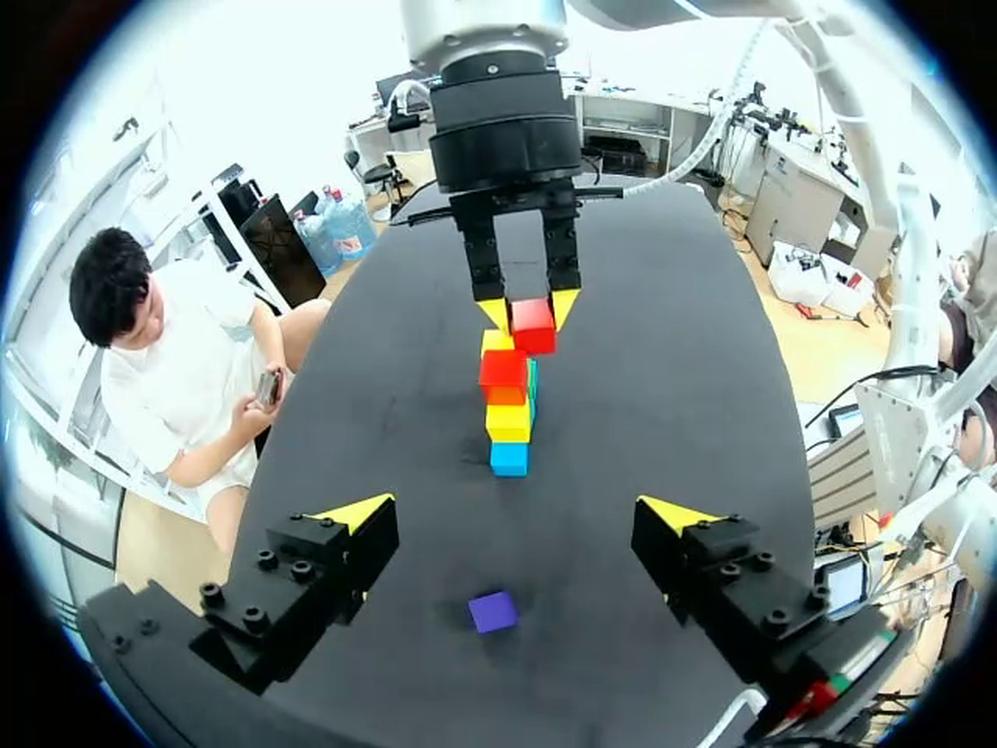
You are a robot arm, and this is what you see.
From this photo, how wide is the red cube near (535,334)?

1.2 inches

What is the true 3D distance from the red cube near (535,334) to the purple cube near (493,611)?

8.6 inches

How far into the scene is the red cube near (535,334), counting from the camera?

9.2 inches

